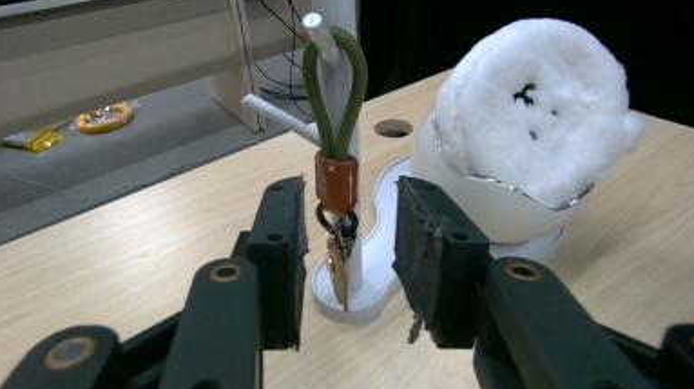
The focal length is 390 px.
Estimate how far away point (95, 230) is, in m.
0.387
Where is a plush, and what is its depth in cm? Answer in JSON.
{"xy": [539, 125], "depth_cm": 27.6}
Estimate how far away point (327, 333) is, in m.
0.276
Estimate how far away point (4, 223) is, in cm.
142.9
